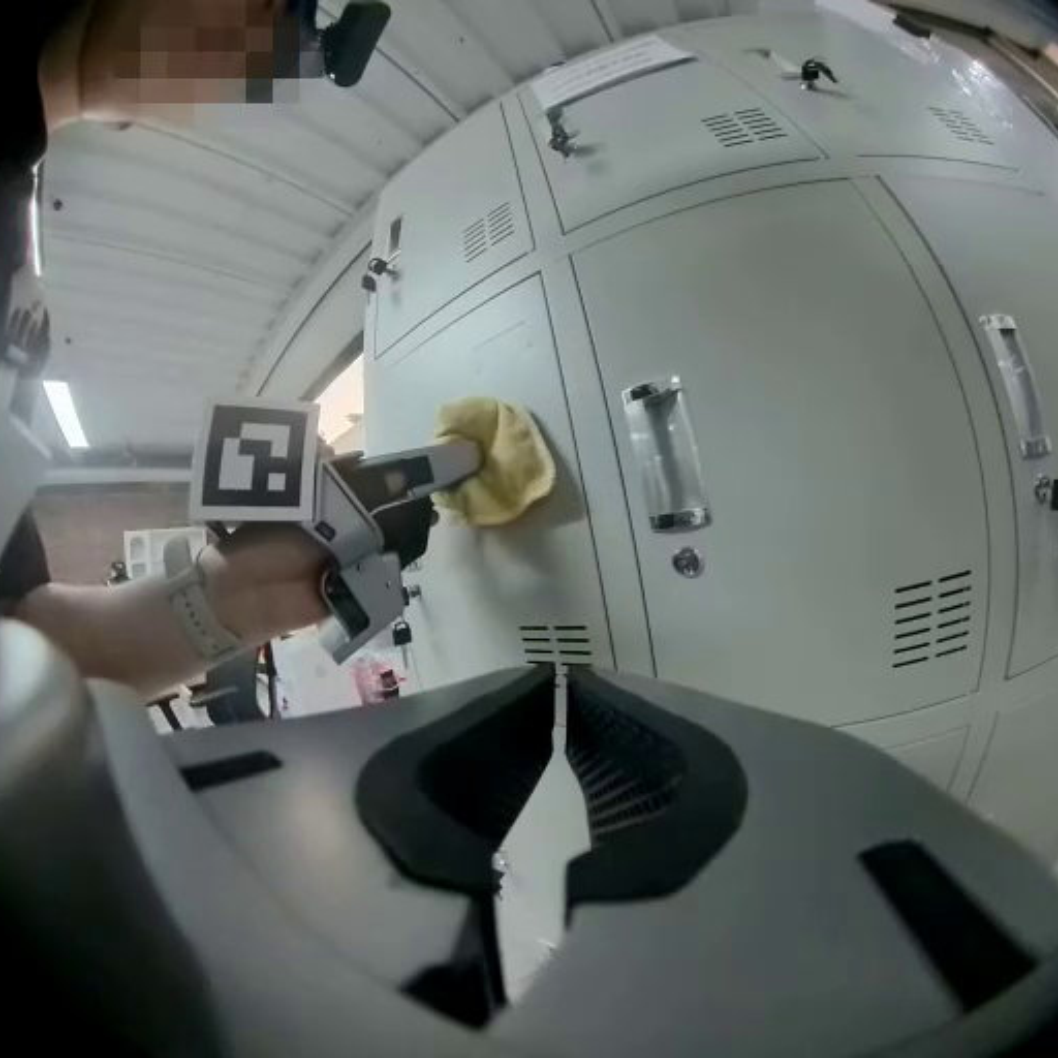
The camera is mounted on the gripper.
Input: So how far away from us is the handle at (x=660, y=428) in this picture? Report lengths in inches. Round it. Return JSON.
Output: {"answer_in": 8}
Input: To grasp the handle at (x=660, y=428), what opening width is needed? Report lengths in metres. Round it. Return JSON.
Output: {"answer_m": 0.04}
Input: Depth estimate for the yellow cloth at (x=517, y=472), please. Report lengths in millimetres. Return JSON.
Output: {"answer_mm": 242}
